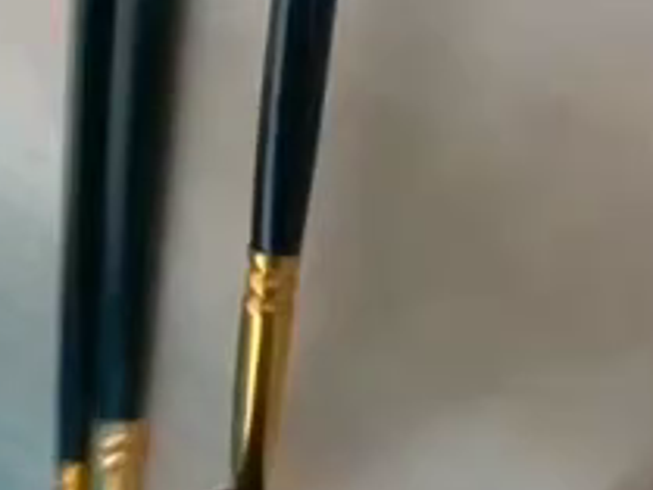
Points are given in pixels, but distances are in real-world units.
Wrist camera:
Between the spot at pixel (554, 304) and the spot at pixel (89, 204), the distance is 5.0 cm.
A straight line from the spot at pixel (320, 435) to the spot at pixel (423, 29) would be 4.6 cm long.
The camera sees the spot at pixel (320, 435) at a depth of 11.6 cm.
